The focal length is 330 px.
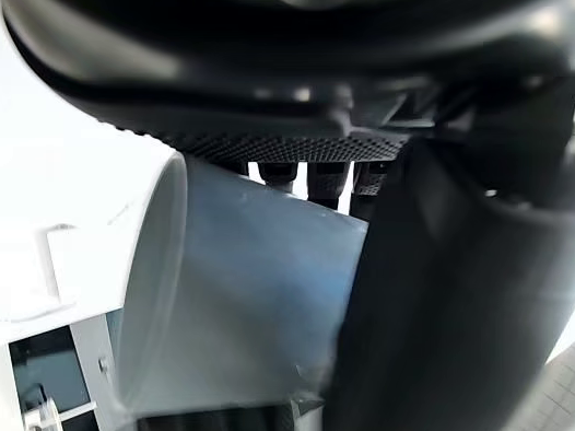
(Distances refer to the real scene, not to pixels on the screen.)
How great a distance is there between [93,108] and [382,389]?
7.7 cm

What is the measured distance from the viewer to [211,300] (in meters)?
0.075

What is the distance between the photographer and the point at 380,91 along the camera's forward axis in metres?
0.054

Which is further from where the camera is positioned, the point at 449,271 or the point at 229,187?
the point at 229,187

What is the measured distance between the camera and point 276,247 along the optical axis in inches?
3.28

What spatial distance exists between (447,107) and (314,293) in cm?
5.0

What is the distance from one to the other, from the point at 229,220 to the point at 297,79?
39 millimetres

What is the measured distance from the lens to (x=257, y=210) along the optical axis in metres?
0.086

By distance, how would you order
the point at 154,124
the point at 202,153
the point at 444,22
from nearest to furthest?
the point at 444,22, the point at 154,124, the point at 202,153

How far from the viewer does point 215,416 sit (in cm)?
7.8

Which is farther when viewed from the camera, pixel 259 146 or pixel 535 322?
pixel 259 146

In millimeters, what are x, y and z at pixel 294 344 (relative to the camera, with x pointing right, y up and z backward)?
(2, -32, -78)

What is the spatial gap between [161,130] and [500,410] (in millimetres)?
84

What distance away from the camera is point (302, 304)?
0.264 feet

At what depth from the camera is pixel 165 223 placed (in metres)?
0.081

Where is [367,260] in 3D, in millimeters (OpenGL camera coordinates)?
(16, -9, -66)

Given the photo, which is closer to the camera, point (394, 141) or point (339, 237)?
point (394, 141)

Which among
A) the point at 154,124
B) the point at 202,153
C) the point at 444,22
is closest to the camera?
the point at 444,22

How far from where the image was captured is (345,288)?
8.6cm

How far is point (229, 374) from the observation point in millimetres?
76

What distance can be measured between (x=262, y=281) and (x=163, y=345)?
27 mm

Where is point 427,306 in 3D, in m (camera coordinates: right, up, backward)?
(0.024, -0.016, -0.055)

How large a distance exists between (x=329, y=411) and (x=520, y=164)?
0.063 meters
